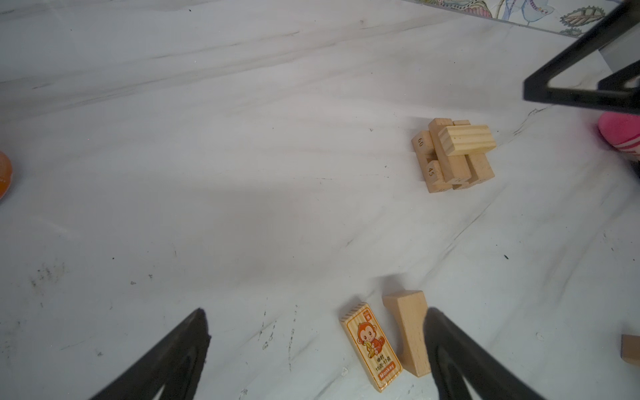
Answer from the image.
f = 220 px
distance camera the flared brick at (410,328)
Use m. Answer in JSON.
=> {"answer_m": 0.199}
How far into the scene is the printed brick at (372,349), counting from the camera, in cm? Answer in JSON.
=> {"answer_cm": 20.0}
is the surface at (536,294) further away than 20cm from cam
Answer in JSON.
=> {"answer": true}
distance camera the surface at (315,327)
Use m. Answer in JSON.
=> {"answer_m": 0.210}
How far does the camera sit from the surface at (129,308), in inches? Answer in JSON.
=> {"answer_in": 7.3}
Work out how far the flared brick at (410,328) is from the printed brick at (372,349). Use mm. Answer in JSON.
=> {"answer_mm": 38}
